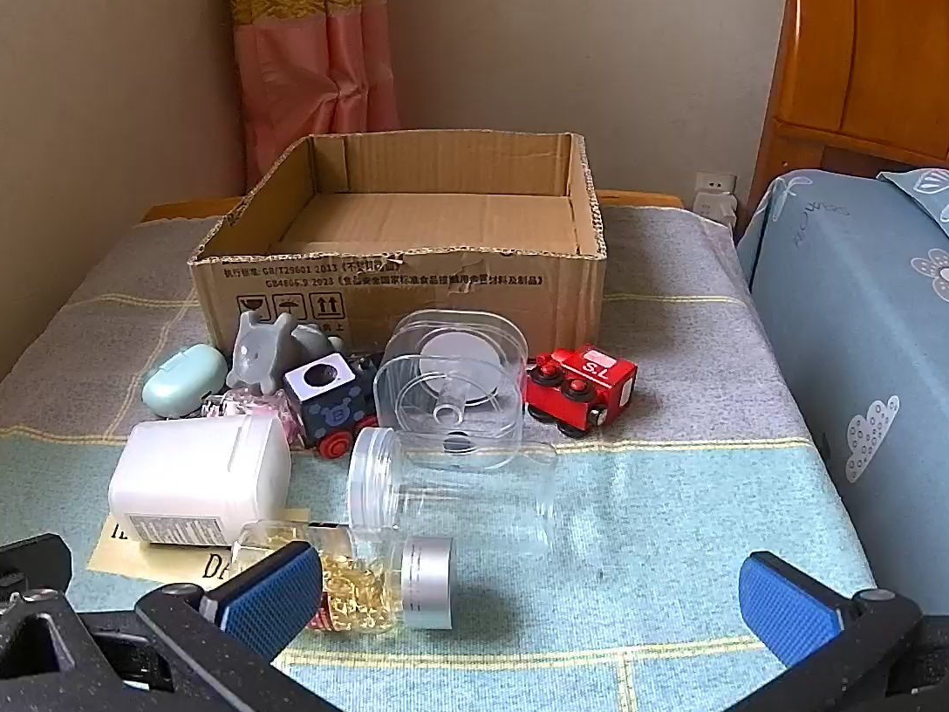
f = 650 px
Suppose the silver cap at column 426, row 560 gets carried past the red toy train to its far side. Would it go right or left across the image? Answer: right
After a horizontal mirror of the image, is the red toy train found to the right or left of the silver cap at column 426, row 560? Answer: left
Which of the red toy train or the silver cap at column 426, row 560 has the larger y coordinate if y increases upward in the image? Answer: the red toy train
